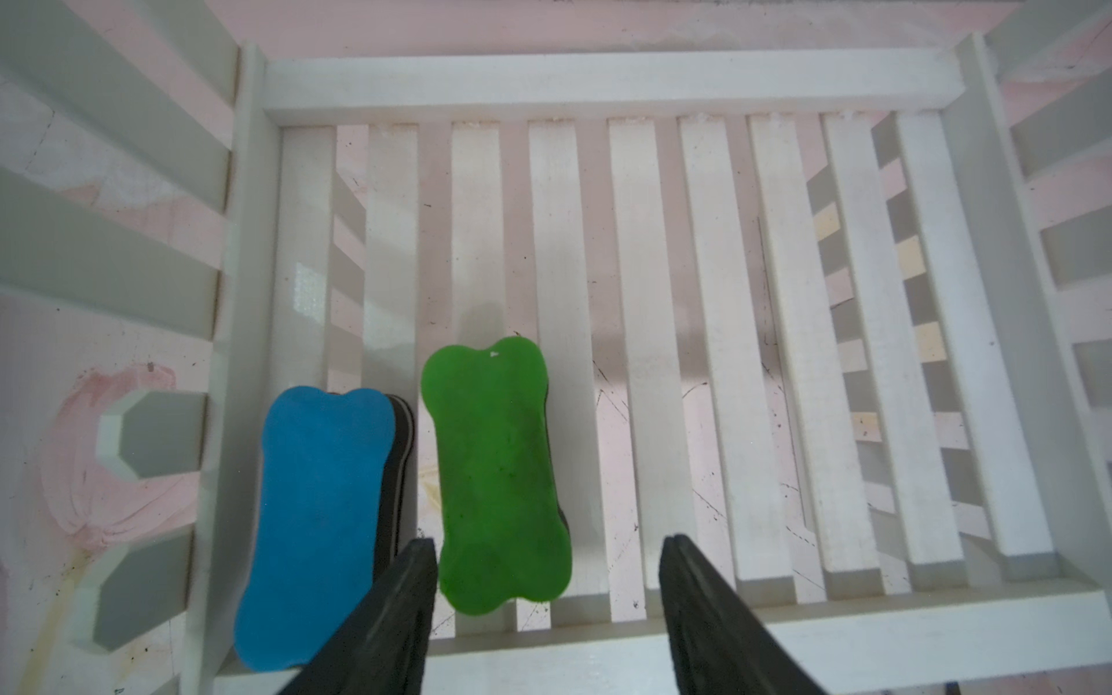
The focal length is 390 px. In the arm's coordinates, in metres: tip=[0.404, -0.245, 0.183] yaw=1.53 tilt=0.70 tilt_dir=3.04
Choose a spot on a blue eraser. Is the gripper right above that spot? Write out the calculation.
Blue eraser: at (318, 523)
Going straight down, the gripper lands at: (546, 543)
Offset right in the picture ≈ -0.064 m
Offset up in the picture ≈ 0.005 m
Picture right, in the arm's axes = (cos(yaw), sin(yaw)) = (cos(1.53), sin(1.53)) = (0.041, 0.999)
Picture up, in the arm's axes = (-sin(yaw), cos(yaw)) = (-0.999, 0.041)
Move = offset right * picture right + offset up * picture up = -0.064 * (0.041, 0.999) + 0.005 * (-0.999, 0.041) = (-0.008, -0.064) m
New position = tip + move = (0.404, -0.245) + (-0.008, -0.064) = (0.396, -0.309) m
Length of the move = sqrt((-0.008)^2 + (-0.064)^2) = 0.064 m
Lined up (within 0.02 m)? 0.064 >= 0.02, so no
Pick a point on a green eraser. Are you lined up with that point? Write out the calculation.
Green eraser: at (494, 476)
Going straight down, the gripper lands at: (546, 543)
Offset right in the picture ≈ -0.015 m
Offset up in the picture ≈ 0.017 m
Picture right, in the arm's axes = (cos(yaw), sin(yaw)) = (cos(1.53), sin(1.53)) = (0.041, 0.999)
Picture up, in the arm's axes = (-sin(yaw), cos(yaw)) = (-0.999, 0.041)
Move = offset right * picture right + offset up * picture up = -0.015 * (0.041, 0.999) + 0.017 * (-0.999, 0.041) = (-0.018, -0.014) m
New position = tip + move = (0.404, -0.245) + (-0.018, -0.014) = (0.386, -0.259) m
Length of the move = sqrt((-0.018)^2 + (-0.014)^2) = 0.023 m
Lined up (within 0.02 m)? 0.023 >= 0.02, so no
